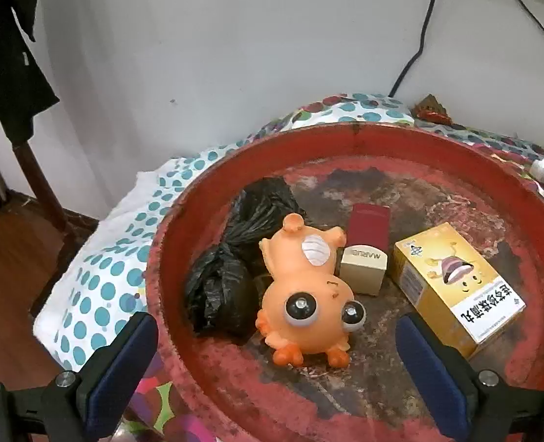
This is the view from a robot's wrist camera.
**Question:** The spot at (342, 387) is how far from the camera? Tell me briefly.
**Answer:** The z-distance from the camera to the spot at (342, 387) is 14.3 cm.

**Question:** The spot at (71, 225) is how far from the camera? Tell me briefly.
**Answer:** The z-distance from the camera to the spot at (71, 225) is 87.6 cm.

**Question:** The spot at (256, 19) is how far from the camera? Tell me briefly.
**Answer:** The z-distance from the camera to the spot at (256, 19) is 42.4 cm.

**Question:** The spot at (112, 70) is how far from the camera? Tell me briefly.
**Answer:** The z-distance from the camera to the spot at (112, 70) is 60.3 cm.

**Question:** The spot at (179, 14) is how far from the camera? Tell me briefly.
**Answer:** The z-distance from the camera to the spot at (179, 14) is 45.9 cm.

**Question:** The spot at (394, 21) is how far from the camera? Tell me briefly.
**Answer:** The z-distance from the camera to the spot at (394, 21) is 34.6 cm.

